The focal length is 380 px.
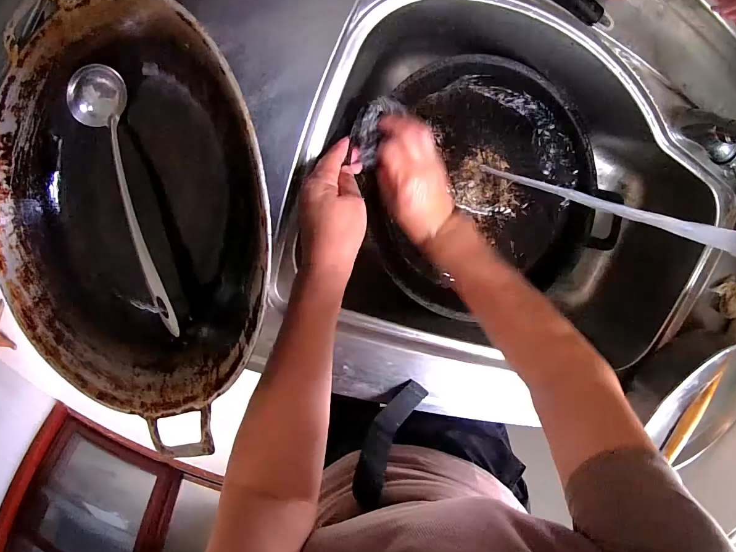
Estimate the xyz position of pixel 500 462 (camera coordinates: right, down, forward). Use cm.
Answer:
(17.5, 26.8, 47.0)

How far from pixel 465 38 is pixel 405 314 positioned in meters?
0.472

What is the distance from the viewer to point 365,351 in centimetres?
43.3

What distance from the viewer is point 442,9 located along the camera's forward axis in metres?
0.420

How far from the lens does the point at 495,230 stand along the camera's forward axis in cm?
52.6

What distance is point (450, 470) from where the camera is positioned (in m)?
0.417

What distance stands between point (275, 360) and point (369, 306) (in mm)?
386

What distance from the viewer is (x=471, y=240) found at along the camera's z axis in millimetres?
397

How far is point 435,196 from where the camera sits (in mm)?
401

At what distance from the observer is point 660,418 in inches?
15.67

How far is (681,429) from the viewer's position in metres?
0.393

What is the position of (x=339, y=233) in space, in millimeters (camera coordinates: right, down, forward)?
(-26, -36, 332)

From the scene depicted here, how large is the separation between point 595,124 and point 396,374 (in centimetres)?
48.2

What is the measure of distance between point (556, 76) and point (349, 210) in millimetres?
361

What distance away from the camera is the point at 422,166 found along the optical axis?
0.382 meters

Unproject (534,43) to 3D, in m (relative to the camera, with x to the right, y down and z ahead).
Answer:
(0.207, -0.321, 0.408)
